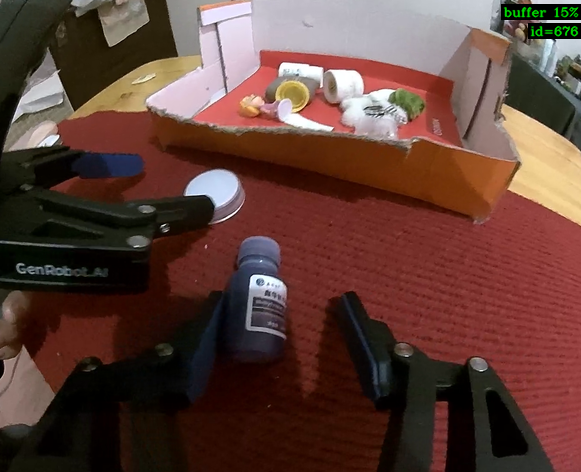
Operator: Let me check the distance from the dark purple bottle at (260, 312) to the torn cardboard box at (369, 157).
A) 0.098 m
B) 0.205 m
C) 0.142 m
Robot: A) 0.098 m
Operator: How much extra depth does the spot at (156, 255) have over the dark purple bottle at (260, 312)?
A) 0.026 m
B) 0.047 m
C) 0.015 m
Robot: B) 0.047 m
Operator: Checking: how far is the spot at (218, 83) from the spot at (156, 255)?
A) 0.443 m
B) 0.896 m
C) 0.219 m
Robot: C) 0.219 m
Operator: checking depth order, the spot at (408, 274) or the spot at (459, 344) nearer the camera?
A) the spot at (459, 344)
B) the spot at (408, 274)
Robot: A) the spot at (459, 344)
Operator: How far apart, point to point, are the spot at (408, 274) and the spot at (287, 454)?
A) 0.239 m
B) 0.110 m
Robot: B) 0.110 m
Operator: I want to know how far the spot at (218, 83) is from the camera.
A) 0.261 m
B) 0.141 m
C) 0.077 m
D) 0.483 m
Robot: A) 0.261 m
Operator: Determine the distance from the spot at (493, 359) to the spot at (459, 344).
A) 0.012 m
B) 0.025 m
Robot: B) 0.025 m
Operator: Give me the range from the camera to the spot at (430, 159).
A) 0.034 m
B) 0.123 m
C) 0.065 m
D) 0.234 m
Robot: B) 0.123 m
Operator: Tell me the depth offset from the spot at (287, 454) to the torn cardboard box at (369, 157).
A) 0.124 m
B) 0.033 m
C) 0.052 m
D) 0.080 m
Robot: C) 0.052 m
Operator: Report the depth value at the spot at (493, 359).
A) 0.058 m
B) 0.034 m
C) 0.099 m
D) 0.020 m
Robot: C) 0.099 m
